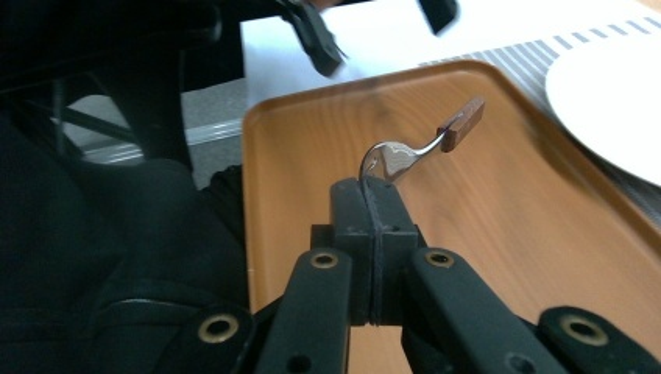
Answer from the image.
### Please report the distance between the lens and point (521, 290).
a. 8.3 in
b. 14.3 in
a

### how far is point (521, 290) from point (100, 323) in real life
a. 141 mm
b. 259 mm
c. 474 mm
b

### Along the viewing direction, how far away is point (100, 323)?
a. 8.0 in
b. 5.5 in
a

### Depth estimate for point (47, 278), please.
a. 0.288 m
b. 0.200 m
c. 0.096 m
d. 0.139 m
b

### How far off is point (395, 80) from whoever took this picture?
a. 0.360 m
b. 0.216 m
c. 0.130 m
a

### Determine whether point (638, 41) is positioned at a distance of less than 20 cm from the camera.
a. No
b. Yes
a

